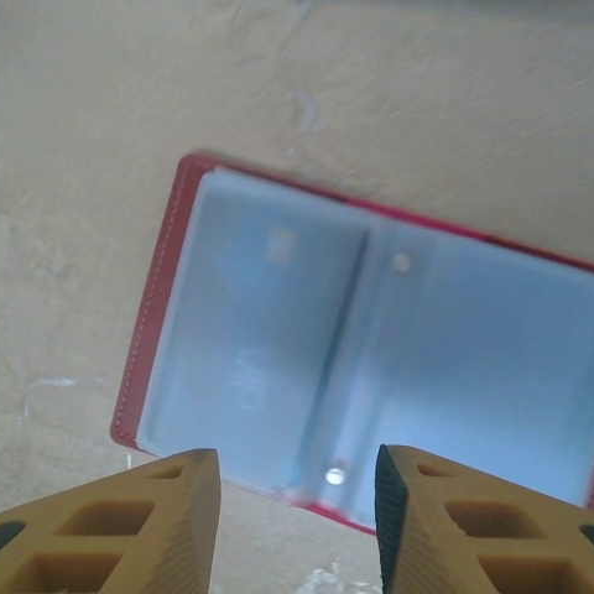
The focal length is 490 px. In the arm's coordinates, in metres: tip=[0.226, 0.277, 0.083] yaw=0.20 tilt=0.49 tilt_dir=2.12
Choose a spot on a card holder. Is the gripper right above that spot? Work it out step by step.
Card holder: at (400, 334)
Spot straight below the gripper: (337, 397)
Error right in the picture: about 0.019 m
Error up in the picture: about 0.021 m
Picture right, in the arm's axes = (cos(yaw), sin(yaw)) = (cos(0.20), sin(0.20)) = (0.980, 0.199)
Picture up, in the arm's axes = (-sin(yaw), cos(yaw)) = (-0.199, 0.980)
Move = error right * picture right + error up * picture up = 0.019 * (0.980, 0.199) + 0.021 * (-0.199, 0.980) = (0.014, 0.024) m
Goal = tip + move = (0.226, 0.277) + (0.014, 0.024) = (0.240, 0.301) m
Distance to move = sqrt(0.014^2 + 0.024^2) = 0.028 m
Lined up (within 0.02 m)? 0.028 >= 0.02, so no
